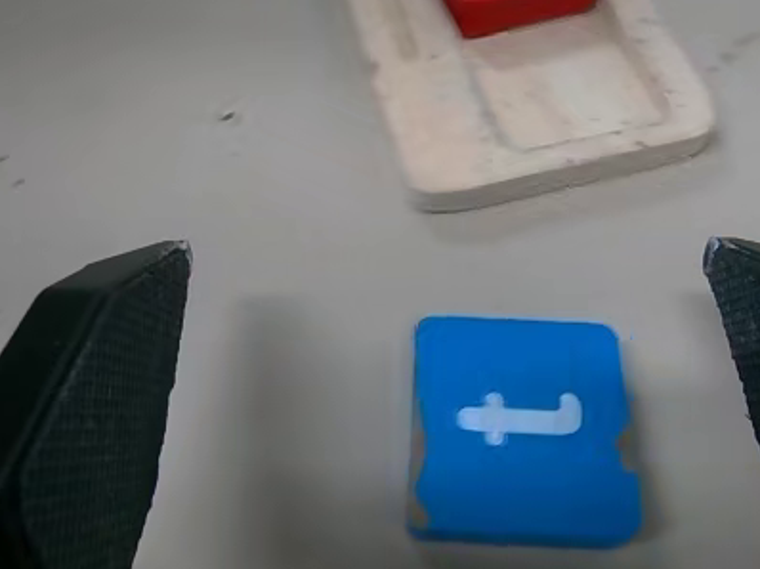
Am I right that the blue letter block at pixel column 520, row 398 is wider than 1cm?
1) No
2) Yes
2
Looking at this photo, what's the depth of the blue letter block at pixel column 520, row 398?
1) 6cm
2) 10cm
2
